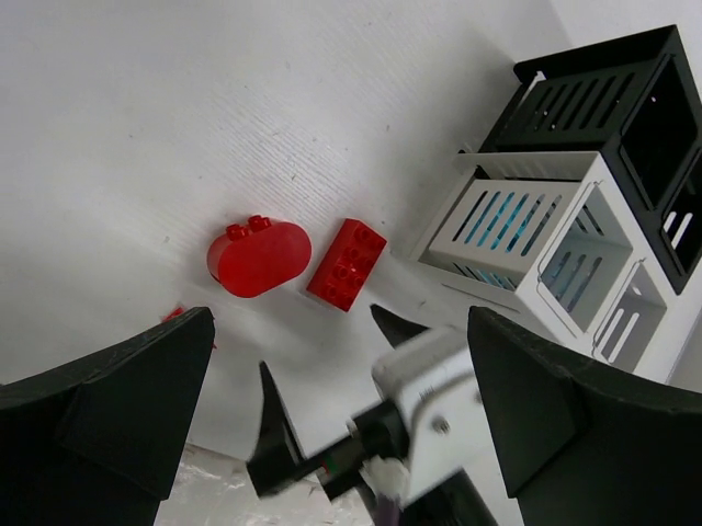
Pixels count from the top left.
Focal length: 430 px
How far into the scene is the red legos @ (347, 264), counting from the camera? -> 0.319 m
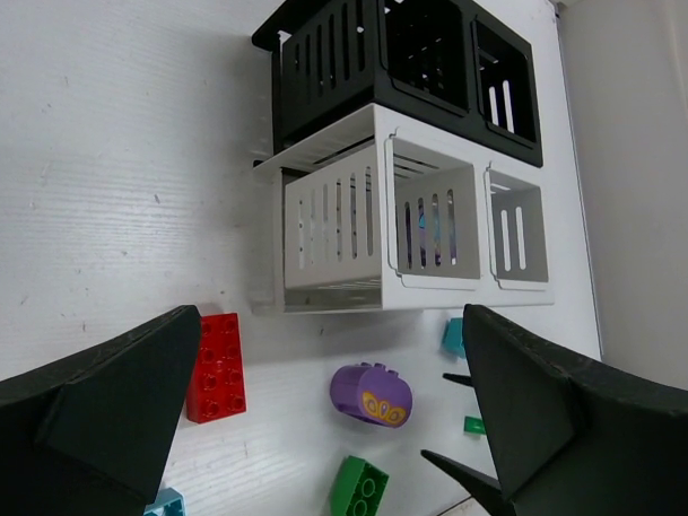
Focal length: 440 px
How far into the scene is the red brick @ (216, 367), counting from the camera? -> 0.270 m
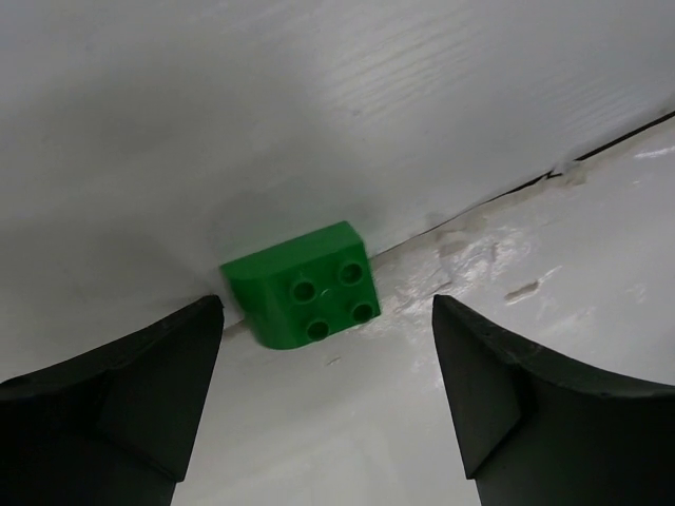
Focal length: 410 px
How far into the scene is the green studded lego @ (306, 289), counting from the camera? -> 0.133 m
